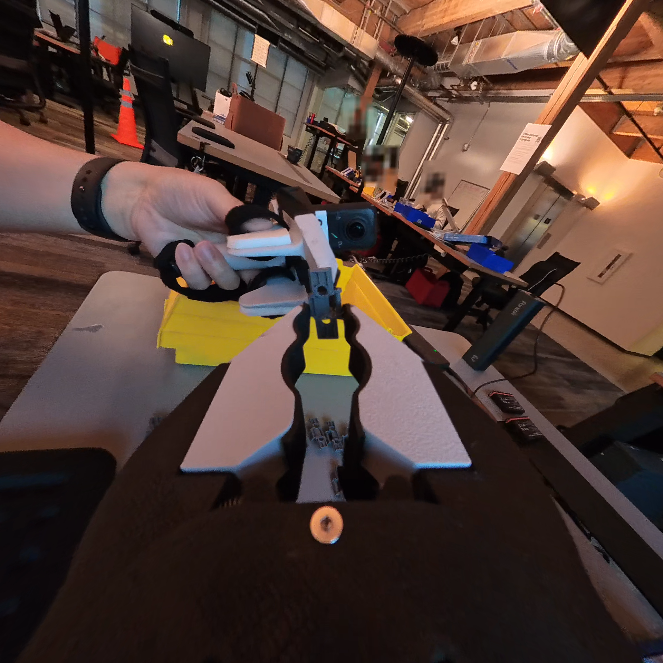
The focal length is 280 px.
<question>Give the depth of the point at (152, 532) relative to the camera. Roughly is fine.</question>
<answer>5 centimetres or so.</answer>
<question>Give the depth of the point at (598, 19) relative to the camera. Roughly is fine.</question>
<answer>222 centimetres or so.</answer>
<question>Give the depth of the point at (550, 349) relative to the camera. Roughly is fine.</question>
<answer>364 centimetres or so.</answer>
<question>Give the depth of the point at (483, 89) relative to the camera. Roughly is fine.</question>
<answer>481 centimetres or so.</answer>
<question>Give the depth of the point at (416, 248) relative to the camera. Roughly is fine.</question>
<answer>293 centimetres or so.</answer>
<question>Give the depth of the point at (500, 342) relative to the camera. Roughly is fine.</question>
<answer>56 centimetres or so.</answer>
